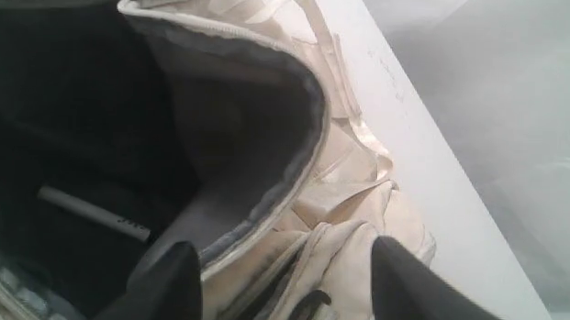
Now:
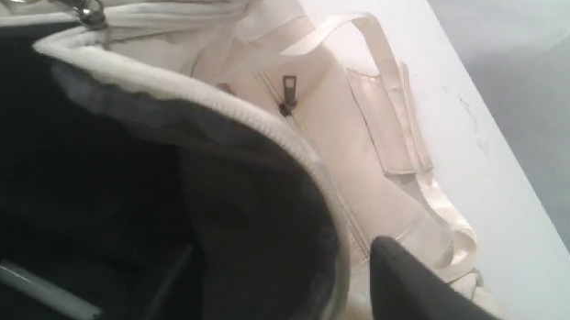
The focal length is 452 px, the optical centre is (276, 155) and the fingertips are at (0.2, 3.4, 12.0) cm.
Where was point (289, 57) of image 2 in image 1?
[249, 26]
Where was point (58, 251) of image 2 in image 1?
[87, 177]
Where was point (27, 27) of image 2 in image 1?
[84, 1]
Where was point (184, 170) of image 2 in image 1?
[178, 111]
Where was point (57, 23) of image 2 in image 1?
out of view
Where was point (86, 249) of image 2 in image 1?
[108, 175]
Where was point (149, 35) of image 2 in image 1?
[163, 4]
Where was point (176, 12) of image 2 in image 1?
out of view
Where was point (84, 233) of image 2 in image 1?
[106, 161]
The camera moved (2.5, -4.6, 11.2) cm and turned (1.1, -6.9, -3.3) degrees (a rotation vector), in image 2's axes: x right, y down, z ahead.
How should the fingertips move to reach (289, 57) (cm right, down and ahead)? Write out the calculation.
Same point in image 1: (249, 26)
Lens distortion: small, but the parallax is too slight for a reliable depth
Estimated depth ~ 34.4 cm
Right of the camera = (x - centre x) * depth / focal length = (289 - 276) * 34.4 / 452 = 1.0 cm
Down from the camera = (y - centre y) * depth / focal length = (57 - 155) * 34.4 / 452 = -7.5 cm
From the fingertips = (right, down, depth) - fingertips = (1.0, -7.5, 34.4) - (0.2, 3.4, 12.0) = (0.8, -10.9, 22.4) cm
Between the fingers? no
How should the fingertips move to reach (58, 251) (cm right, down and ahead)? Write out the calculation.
Same point in image 1: (87, 177)
Lens distortion: small
Corrected for the turn = (87, 177) rotated by (-1.1, 6.9, 3.3) degrees = (147, 176)
Disparity in x = 147 - 58 = 89 px
Pixels from centre = 147 - 276 = -129 px
Depth = (focal length * move right - pixels from centre * move ahead) / disparity = (452 * 2.5 - (-129) * 11.2) / 89 = (1130 - (-1444.8)) / 89 = 2574.8 / 89 = 28.9 cm
Right of the camera = (x - centre x) * depth / focal length = (58 - 276) * 28.9 / 452 = -13.9 cm
Down from the camera = (y - centre y) * depth / focal length = (251 - 155) * 28.9 / 452 = 6.1 cm
From the fingertips = (right, down, depth) - fingertips = (-13.9, 6.1, 28.9) - (0.2, 3.4, 12.0) = (-14.1, 2.7, 16.9) cm
Between the fingers? no
